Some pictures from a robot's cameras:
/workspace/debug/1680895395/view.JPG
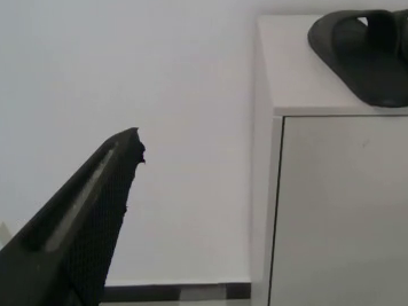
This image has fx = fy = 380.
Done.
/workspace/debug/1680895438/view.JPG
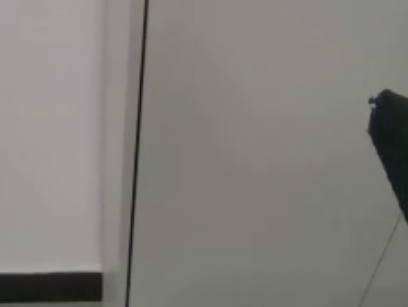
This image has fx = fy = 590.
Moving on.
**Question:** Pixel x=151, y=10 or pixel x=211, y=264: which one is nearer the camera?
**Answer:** Pixel x=151, y=10.

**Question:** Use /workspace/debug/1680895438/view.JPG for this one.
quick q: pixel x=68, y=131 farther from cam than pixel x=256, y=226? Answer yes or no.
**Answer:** Yes.

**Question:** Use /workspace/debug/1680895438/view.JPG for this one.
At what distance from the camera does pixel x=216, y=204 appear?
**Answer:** About 445 mm.

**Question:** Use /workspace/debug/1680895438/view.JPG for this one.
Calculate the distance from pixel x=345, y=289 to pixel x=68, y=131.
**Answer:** About 332 mm.

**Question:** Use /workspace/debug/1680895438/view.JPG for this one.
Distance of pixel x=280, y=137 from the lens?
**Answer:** About 417 mm.

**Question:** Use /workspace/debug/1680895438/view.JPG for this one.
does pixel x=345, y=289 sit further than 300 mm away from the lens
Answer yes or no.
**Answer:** Yes.

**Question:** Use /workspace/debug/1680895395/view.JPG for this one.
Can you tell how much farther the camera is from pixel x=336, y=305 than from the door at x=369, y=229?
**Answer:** About 86 mm.

